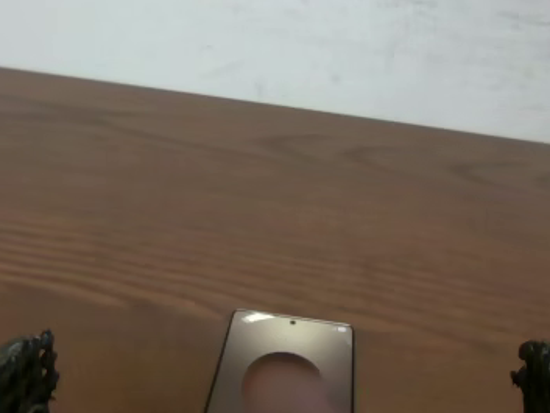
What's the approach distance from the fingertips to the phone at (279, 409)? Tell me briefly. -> The axial distance from the jaws to the phone at (279, 409) is 12.0 centimeters.
